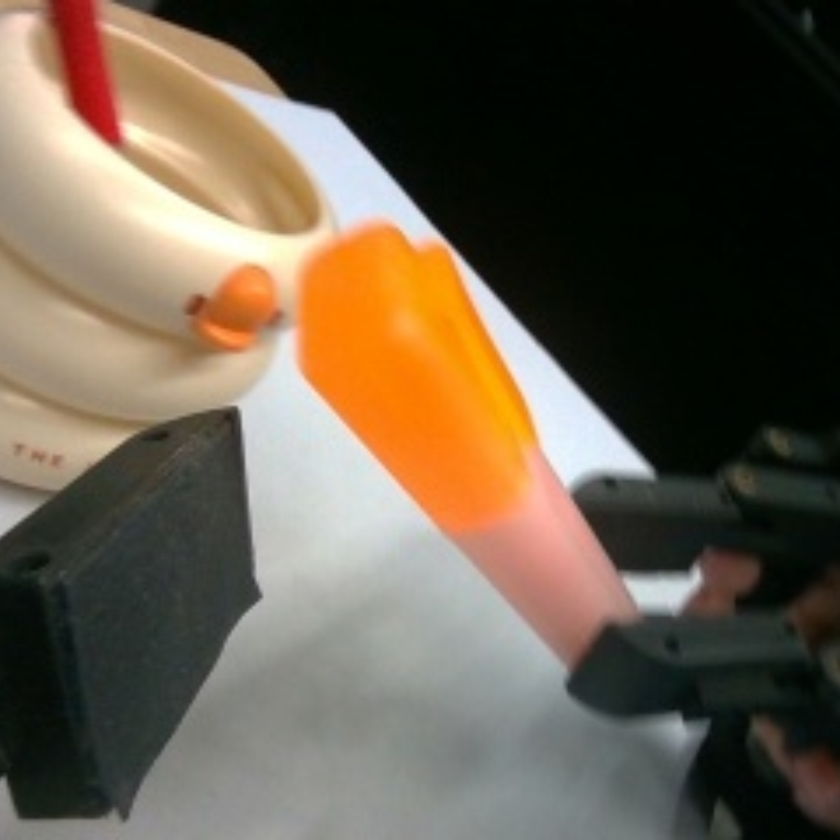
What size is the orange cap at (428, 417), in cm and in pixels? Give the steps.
True span: about 4.3 cm
Endpoints: (339, 239), (481, 523)
Span in pixels = sqrt((481 - 339)^2 + (523 - 239)^2) = 318 px
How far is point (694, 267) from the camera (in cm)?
113.9
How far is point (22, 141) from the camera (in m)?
0.158
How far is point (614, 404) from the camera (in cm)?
123.3
